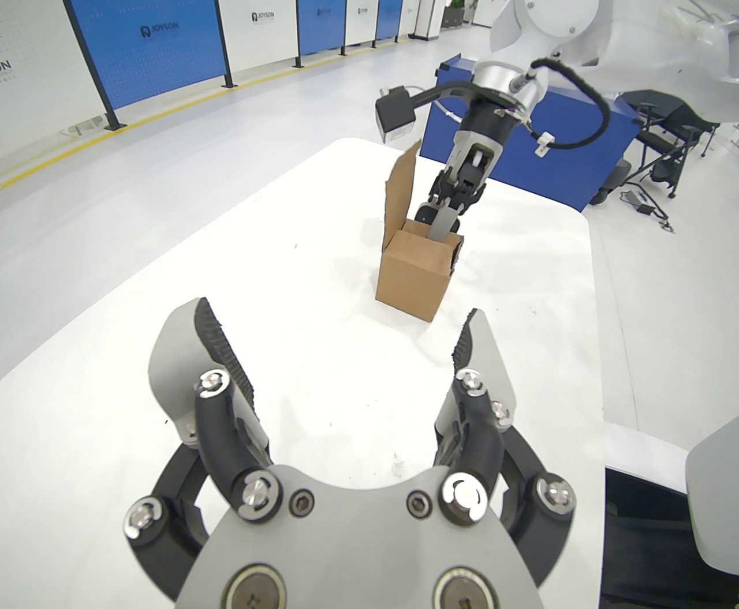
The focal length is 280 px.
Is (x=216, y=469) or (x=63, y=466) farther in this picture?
(x=63, y=466)

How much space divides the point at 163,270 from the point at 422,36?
8007 mm

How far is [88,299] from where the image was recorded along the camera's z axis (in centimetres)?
114.6

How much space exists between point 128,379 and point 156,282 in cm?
13.7

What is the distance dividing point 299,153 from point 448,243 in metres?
2.237

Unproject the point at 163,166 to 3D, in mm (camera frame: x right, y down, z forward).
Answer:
(-1369, -1019, 1865)

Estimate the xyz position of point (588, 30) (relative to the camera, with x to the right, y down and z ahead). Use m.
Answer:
(0.213, -0.261, 0.223)

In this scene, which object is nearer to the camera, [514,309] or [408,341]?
[408,341]

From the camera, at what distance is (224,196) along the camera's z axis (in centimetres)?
169.8

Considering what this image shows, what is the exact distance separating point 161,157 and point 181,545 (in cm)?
264.0

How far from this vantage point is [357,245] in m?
0.437

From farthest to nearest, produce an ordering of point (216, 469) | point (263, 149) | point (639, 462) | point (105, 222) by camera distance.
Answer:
point (263, 149), point (105, 222), point (639, 462), point (216, 469)

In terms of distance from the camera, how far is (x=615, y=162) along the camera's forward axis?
0.788m

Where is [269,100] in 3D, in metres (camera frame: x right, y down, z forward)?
(-0.959, -2.269, 2.868)

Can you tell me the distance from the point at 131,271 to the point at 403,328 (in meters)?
1.468

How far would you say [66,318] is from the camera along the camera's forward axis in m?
1.079

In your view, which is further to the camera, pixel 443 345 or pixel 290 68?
pixel 290 68

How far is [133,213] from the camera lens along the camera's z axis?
5.004 ft

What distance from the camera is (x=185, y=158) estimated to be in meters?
1.953

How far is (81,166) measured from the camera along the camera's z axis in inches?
70.95

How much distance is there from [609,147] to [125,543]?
128.4cm

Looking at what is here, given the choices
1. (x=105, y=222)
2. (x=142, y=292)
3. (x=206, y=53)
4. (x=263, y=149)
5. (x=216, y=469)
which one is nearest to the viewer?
(x=216, y=469)

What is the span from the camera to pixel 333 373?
30.1 cm
